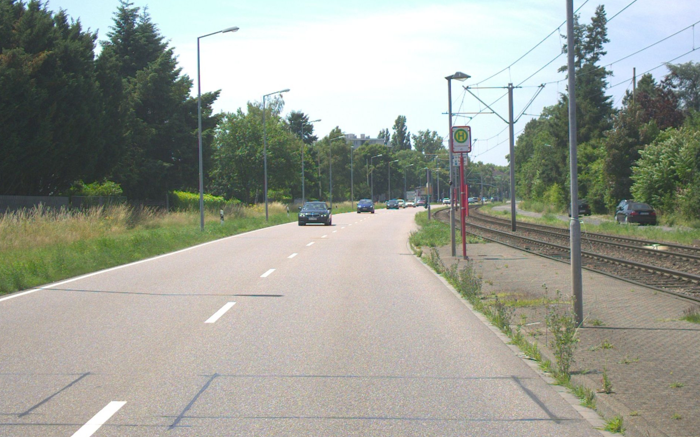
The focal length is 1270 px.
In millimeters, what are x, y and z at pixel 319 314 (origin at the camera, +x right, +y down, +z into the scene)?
(-405, 1268, 16943)

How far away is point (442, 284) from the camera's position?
22.7 meters

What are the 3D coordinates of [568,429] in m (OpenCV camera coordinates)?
(1.50, 1.44, 8.74)

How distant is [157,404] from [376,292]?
11.4 m

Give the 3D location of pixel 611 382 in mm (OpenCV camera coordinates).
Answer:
(2133, 1334, 10372)

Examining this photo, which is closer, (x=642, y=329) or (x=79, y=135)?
(x=642, y=329)

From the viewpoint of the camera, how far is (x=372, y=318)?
1646 centimetres

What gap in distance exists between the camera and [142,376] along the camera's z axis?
1099 cm

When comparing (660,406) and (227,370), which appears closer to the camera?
(660,406)

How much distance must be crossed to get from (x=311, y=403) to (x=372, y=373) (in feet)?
5.87

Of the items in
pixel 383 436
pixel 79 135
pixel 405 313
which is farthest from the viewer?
pixel 79 135

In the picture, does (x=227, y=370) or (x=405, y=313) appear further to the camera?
(x=405, y=313)

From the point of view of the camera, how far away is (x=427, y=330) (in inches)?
595

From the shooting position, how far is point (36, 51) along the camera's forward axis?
5377 centimetres

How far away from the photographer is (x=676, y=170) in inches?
3044

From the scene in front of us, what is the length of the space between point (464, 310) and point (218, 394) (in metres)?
8.21

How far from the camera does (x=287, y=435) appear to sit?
8.29 meters

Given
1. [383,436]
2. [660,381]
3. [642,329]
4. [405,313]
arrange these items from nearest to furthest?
[383,436] < [660,381] < [642,329] < [405,313]

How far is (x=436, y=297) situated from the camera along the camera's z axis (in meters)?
20.0

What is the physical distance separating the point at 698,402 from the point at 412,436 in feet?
7.33

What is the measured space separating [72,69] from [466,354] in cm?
4696

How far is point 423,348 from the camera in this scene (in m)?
13.4

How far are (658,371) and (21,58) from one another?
46.9 metres
